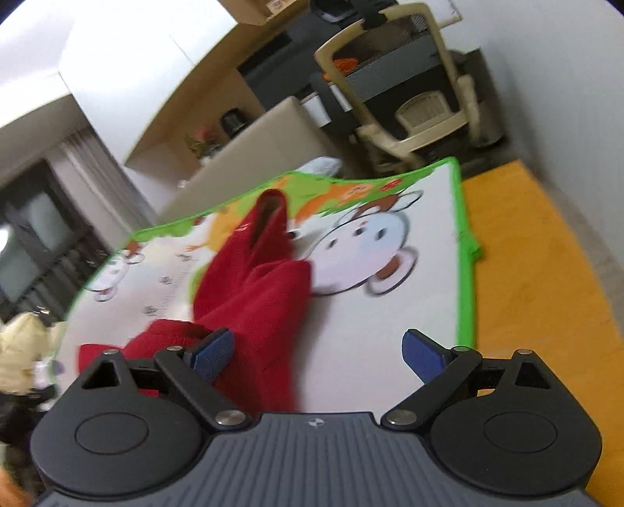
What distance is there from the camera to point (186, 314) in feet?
2.059

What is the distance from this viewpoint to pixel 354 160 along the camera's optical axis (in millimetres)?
1396

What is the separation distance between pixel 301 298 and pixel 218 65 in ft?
6.111

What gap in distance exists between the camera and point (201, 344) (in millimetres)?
107

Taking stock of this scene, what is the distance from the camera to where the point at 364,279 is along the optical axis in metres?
0.316

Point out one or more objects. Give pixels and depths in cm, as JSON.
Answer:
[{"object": "beige office chair", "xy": [410, 90], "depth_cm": 89.4}, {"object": "mat", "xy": [390, 343], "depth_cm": 22.4}, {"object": "orange floor covering", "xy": [527, 273], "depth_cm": 18.6}]

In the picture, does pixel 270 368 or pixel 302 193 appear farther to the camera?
pixel 302 193

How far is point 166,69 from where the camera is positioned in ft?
4.358

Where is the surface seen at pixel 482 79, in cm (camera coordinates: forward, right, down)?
(103.4, 80.5, -90.1)

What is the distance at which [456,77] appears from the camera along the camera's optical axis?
0.837 metres

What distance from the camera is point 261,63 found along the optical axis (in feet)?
5.005

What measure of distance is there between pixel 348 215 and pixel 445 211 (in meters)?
0.202

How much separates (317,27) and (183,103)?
3.471ft

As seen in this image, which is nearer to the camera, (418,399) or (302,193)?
(418,399)

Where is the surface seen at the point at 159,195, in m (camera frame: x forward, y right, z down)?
(2.094, -1.281, -0.565)

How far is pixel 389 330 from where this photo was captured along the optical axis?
0.776 feet

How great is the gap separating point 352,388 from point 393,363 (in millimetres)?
37

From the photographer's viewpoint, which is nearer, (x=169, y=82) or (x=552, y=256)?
(x=552, y=256)
